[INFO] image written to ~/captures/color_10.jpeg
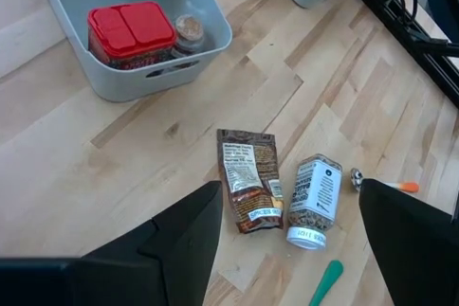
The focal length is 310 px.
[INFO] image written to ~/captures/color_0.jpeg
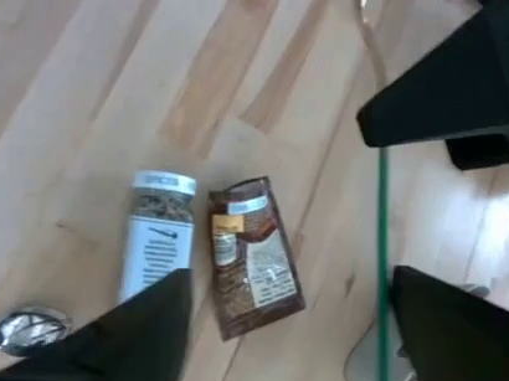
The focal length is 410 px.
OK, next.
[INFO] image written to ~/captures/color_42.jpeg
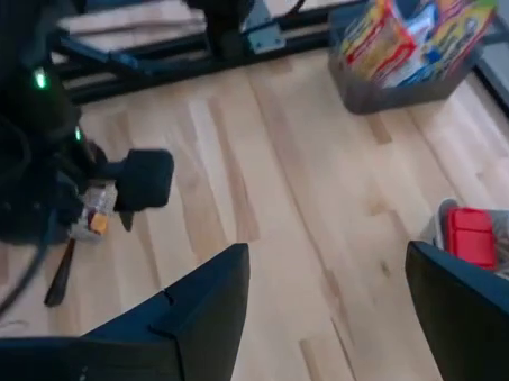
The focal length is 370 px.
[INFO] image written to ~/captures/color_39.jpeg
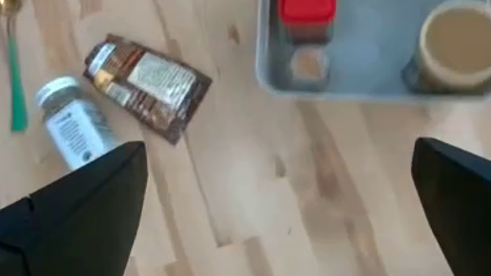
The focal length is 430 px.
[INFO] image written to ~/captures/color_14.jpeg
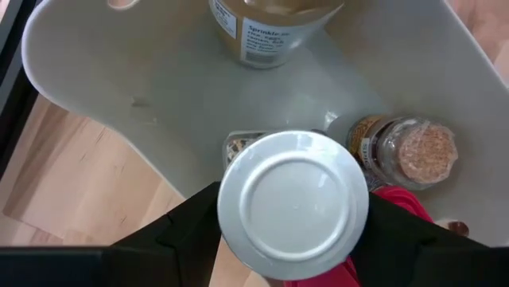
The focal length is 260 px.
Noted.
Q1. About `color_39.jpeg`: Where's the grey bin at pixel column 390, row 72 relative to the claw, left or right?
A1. right

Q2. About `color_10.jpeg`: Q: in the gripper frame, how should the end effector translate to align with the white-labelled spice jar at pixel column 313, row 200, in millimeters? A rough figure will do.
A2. 44 mm right and 131 mm down to line up with the white-labelled spice jar at pixel column 313, row 200.

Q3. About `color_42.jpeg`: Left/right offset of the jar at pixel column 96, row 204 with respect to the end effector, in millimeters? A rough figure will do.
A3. That's 254 mm left.

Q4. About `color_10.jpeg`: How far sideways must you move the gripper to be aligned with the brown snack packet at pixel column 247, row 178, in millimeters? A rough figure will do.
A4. It's 32 mm left.

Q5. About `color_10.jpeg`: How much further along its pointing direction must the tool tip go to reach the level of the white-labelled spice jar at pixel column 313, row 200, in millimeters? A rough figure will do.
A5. I'd say 210 mm.

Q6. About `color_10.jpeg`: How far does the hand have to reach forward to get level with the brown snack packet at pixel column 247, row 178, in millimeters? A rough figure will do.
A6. It's 219 mm.

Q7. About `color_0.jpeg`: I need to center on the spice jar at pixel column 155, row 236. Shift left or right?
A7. For the spice jar at pixel column 155, row 236, it's left.

